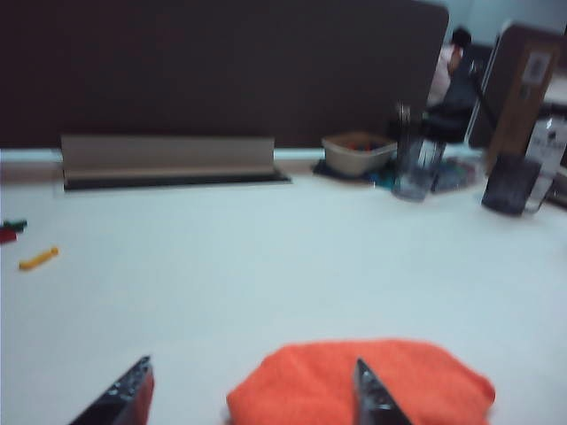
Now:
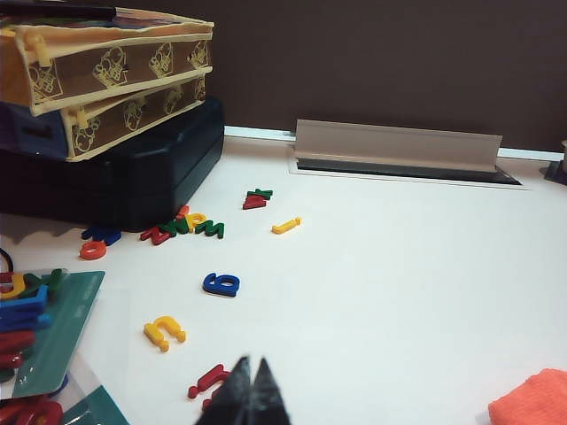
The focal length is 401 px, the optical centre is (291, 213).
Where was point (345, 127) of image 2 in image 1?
[118, 141]
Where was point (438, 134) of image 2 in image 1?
[215, 141]
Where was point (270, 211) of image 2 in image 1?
[21, 245]
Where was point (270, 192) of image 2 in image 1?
[23, 223]
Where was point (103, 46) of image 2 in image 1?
out of view
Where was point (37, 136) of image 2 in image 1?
out of view
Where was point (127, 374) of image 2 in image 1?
out of view
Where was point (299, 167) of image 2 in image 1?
[66, 190]
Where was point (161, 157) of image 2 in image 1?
out of view
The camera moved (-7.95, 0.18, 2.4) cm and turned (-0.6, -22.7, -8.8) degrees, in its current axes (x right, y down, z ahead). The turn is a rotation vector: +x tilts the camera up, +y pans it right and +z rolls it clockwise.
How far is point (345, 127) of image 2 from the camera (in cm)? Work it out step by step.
In image 1: (118, 141)
Lens distortion: small
With the camera's turn undone = (118, 141) rotated by (0.6, 22.7, 8.8) degrees = (298, 130)
Disparity in x = 298 - 345 = -47 px
Pixels from centre = 298 - 291 = 7 px
Depth = (focal length · move right - pixels from centre · move ahead) / disparity = (401 · (-7.95) - 7 · 2.4) / (-47) = (-3187.95 - 16.8) / (-47) = -3204.75 / (-47) = 68.2 cm
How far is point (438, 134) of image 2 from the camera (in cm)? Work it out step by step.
In image 1: (215, 141)
Lens distortion: small
With the camera's turn undone = (215, 141) rotated by (0.6, 22.7, 8.8) degrees = (388, 137)
Disparity in x = 388 - 438 = -50 px
Pixels from centre = 388 - 291 = 97 px
Depth = (focal length · move right - pixels from centre · move ahead) / disparity = (401 · (-7.95) - 97 · 2.4) / (-50) = (-3187.95 - 232.8) / (-50) = -3420.75 / (-50) = 68.4 cm
